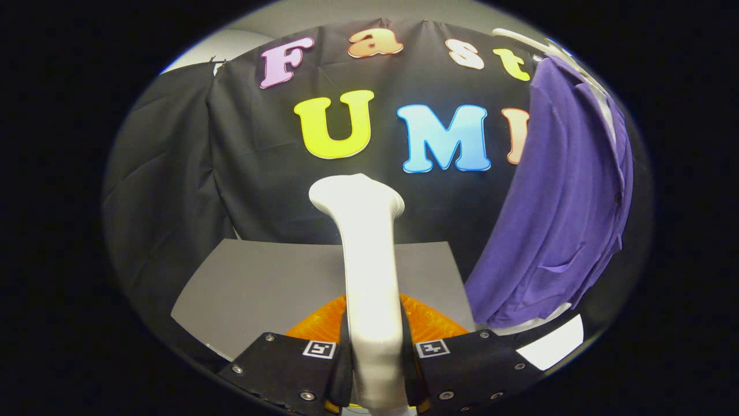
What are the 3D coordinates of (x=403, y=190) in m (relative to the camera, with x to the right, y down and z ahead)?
(0.113, -0.113, 0.731)

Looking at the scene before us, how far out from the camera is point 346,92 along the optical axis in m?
0.565

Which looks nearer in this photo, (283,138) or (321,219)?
(283,138)

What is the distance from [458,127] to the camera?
1.950ft

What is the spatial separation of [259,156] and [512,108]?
3.609 feet

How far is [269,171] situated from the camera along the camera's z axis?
68.3cm

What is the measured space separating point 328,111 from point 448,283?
72.4 centimetres

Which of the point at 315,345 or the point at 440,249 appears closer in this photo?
the point at 315,345

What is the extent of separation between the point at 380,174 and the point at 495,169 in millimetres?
480

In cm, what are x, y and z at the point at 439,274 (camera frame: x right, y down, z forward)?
(10.1, 10.6, 27.1)

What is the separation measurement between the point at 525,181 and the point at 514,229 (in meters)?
0.080

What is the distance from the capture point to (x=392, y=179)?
718mm

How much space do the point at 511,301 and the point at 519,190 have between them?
23.4cm

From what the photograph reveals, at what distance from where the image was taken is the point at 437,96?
55.4cm

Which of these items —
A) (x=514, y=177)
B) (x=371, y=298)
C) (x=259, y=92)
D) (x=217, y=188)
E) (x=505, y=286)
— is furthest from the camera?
(x=217, y=188)

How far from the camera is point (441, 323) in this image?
3.40 inches

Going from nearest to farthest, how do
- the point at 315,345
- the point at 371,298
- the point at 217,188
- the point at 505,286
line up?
the point at 315,345, the point at 371,298, the point at 505,286, the point at 217,188

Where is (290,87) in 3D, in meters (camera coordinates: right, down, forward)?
(-0.335, -0.587, 0.529)

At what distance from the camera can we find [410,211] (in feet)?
2.501

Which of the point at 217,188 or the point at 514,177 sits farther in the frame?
the point at 217,188

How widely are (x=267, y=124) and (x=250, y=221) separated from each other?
20.53 inches

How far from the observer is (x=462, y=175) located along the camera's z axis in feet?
2.213

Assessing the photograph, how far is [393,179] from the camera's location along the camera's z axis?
2.355 ft
